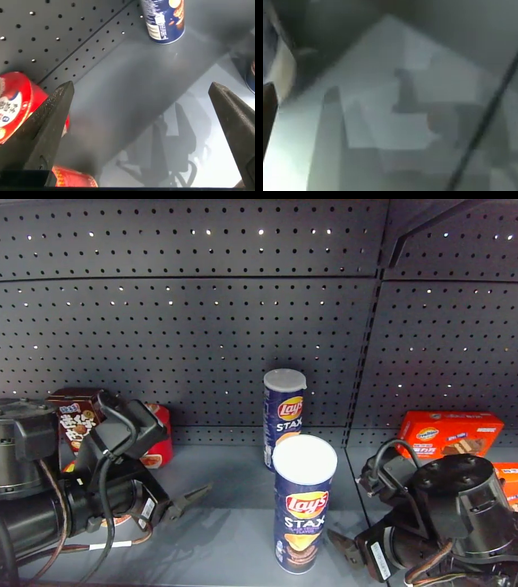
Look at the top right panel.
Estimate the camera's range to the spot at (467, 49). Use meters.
Somewhere near 0.223 meters.
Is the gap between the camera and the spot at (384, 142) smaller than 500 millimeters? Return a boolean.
true
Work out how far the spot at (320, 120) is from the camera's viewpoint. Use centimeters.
Its depth is about 20.4 centimeters.
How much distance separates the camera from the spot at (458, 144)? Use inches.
8.2 inches or so.
